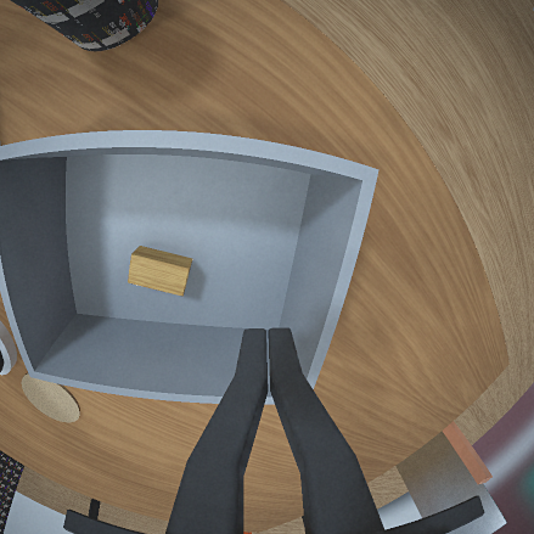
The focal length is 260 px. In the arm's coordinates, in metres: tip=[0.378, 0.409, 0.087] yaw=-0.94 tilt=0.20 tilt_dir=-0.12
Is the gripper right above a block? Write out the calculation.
Block: at (159, 270)
Where the gripper would land: (244, 247)
Gap right in the image: about -0.062 m
Gap up in the image: about -0.004 m
Image right, in the arm's axes = (cos(yaw), sin(yaw)) = (cos(-0.94), sin(-0.94)) = (0.590, -0.808)
Image up, in the arm's axes = (-sin(yaw), cos(yaw)) = (0.808, 0.590)
Move = gap right * image right + gap up * image up = -0.062 * (0.590, -0.808) + (-0.004) * (0.808, 0.590) = (-0.040, 0.048) m
Target = tip + move = (0.378, 0.409) + (-0.040, 0.048) = (0.338, 0.457) m
Length of the move = sqrt((-0.040)^2 + 0.048^2) = 0.062 m
Lined up (within 0.02 m)? 0.062 >= 0.02, so no
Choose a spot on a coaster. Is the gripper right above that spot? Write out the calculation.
Coaster: at (51, 399)
Where the gripper would land: (244, 247)
Gap right in the image: about -0.271 m
Gap up in the image: about -0.168 m
Image right, in the arm's axes = (cos(yaw), sin(yaw)) = (cos(-0.94), sin(-0.94)) = (0.590, -0.808)
Image up, in the arm's axes = (-sin(yaw), cos(yaw)) = (0.808, 0.590)
Move = gap right * image right + gap up * image up = -0.271 * (0.590, -0.808) + (-0.168) * (0.808, 0.590) = (-0.296, 0.120) m
Target = tip + move = (0.378, 0.409) + (-0.296, 0.120) = (0.082, 0.529) m
Length of the move = sqrt((-0.296)^2 + 0.120^2) = 0.319 m
Lined up (within 0.02 m)? 0.319 >= 0.02, so no
